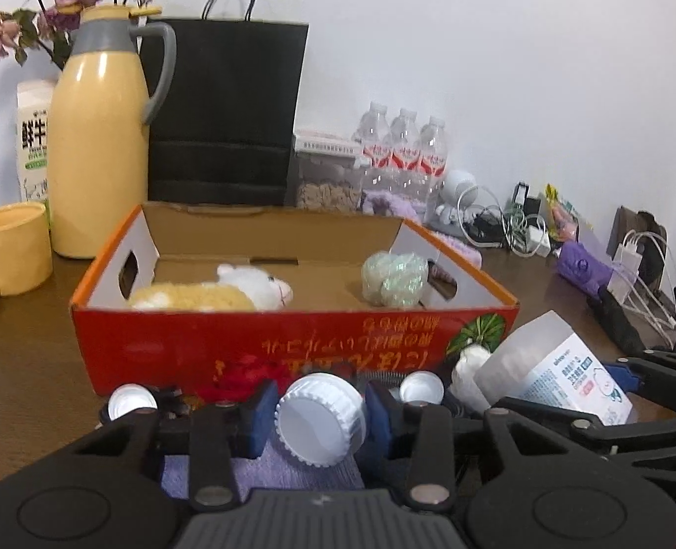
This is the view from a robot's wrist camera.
Measure the straight-line distance from the white ribbed plastic cap at (320,424) to the spot at (196,326). [mm] Number only. Answer: 110
Let me know the depth of the spot at (461,152). [mm] Number only. Answer: 745
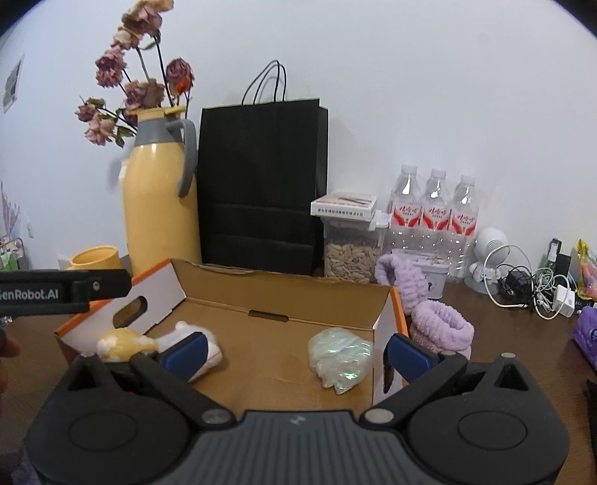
Measure the straight-line distance from the iridescent crumpled bag at (341,356) to the black paper bag at (261,182). [mm] Number only. Answer: 362
Let me know the depth of the purple fuzzy headband at (440,328). [mm] Number only. Answer: 298
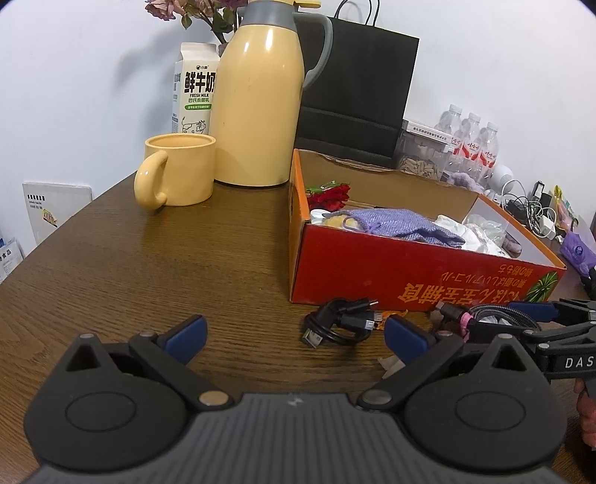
Measure the straight-line distance from the yellow mug at (179,171) to the yellow thermos at (257,92). [mm] Number only. Answer: 155
Let me know the depth of the black paper bag at (354,92). [mm] Number only. Answer: 471
